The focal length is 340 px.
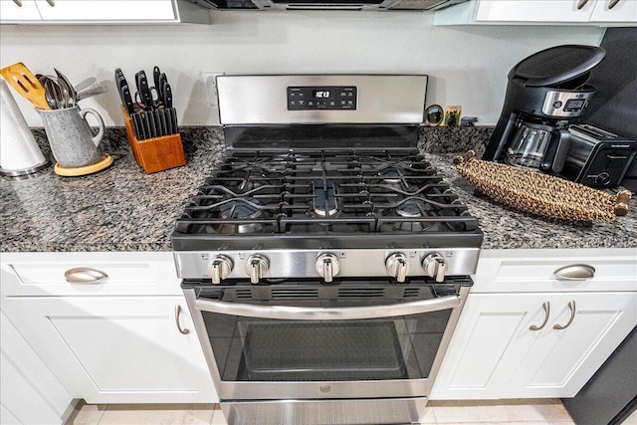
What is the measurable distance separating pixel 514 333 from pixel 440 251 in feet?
1.59

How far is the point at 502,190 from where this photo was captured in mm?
927

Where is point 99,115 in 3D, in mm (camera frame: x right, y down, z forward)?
(-710, -312, 1097)

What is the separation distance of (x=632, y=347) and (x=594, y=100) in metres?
0.83

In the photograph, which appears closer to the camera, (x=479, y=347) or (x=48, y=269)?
(x=48, y=269)

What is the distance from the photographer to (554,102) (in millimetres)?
963

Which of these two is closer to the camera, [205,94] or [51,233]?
[51,233]

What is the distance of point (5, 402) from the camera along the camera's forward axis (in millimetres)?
1010

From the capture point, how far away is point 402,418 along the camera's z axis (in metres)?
1.24

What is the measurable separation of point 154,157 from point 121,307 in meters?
0.48

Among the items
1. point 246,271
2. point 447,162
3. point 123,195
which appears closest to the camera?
point 246,271

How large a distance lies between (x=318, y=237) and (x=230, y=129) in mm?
692

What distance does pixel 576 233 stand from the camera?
2.84 ft

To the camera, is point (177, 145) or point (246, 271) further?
point (177, 145)

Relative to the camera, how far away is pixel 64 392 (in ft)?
3.84

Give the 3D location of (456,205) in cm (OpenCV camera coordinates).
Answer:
(37, -2, 90)

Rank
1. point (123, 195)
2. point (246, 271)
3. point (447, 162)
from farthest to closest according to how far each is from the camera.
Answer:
point (447, 162) → point (123, 195) → point (246, 271)

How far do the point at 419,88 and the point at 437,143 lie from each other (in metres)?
0.23

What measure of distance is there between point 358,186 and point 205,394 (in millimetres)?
909

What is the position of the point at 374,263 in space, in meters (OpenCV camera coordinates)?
(0.14, 0.12, 0.83)

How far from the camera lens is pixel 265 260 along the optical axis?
81 centimetres

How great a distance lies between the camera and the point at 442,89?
1310 millimetres

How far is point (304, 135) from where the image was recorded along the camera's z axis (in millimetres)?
1297
